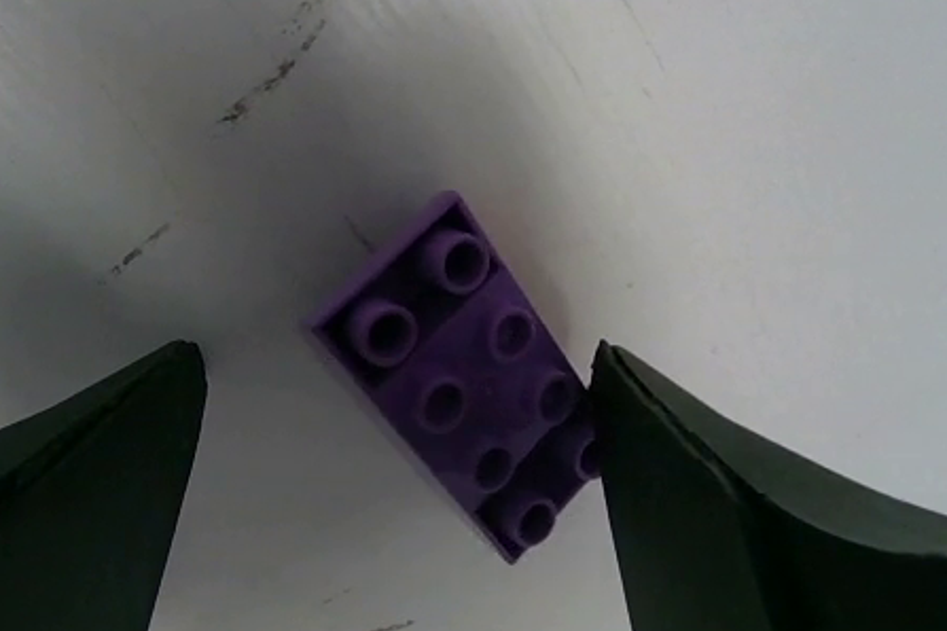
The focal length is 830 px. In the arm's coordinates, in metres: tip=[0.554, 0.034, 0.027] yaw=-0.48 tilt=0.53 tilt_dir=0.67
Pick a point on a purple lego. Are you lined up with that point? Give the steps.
Purple lego: pixel (458, 369)
Spot straight below the gripper: (395, 361)
Offset right in the image ≈ 0.008 m
Offset up in the image ≈ 0.004 m
Image right, in the arm's axes = (cos(yaw), sin(yaw)) = (cos(-0.48), sin(-0.48)) = (0.887, -0.462)
Image up, in the arm's axes = (-sin(yaw), cos(yaw)) = (0.462, 0.887)
Move = offset right * image right + offset up * image up = 0.008 * (0.887, -0.462) + 0.004 * (0.462, 0.887) = (0.009, 0.000) m
Goal = tip + move = (0.554, 0.034) + (0.009, 0.000) = (0.563, 0.034) m
Length of the move = sqrt(0.009^2 + 0.000^2) = 0.009 m
Lined up (within 0.02 m)? 0.009 < 0.02, so yes
